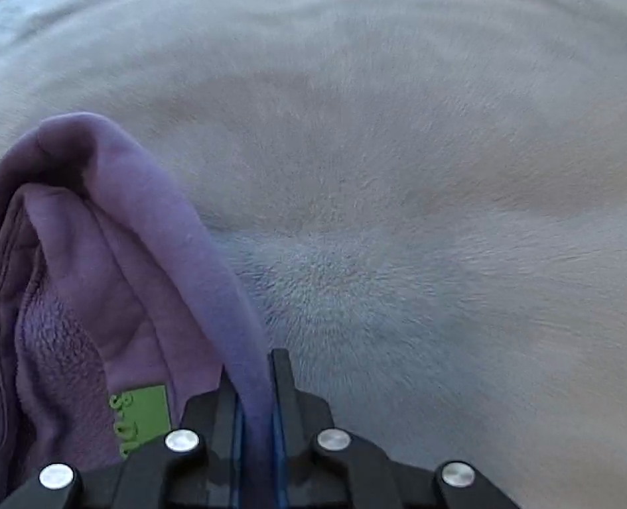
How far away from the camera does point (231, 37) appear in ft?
0.918

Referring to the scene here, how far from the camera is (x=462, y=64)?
0.240 m

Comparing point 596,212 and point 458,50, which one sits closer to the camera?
point 596,212

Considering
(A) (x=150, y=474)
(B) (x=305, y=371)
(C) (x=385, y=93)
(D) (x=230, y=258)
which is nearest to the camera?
(A) (x=150, y=474)

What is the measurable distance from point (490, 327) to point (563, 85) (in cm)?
18.4

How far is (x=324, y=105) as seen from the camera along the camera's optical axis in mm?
239

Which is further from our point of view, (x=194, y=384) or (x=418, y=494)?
(x=194, y=384)

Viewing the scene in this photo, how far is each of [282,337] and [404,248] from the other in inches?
2.82

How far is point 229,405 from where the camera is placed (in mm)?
91

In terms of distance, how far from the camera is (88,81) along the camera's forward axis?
28.8cm

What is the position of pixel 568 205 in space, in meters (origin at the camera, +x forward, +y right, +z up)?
(0.192, 0.142, 0.027)

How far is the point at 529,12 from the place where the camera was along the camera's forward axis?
0.260m

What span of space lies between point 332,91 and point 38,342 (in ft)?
0.706

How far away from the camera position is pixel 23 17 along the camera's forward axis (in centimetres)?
44.1

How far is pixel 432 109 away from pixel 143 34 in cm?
26.1

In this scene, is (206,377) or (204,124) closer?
(206,377)

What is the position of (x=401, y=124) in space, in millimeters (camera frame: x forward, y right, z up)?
(226, 53, 75)

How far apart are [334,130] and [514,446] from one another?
7.52 inches

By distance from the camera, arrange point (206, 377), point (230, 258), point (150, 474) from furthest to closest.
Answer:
point (230, 258)
point (206, 377)
point (150, 474)

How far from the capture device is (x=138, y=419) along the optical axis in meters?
0.128

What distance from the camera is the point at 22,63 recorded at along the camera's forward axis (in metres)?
0.343

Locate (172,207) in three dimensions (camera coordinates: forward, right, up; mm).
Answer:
(125, -45, 15)

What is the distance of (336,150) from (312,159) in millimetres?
15
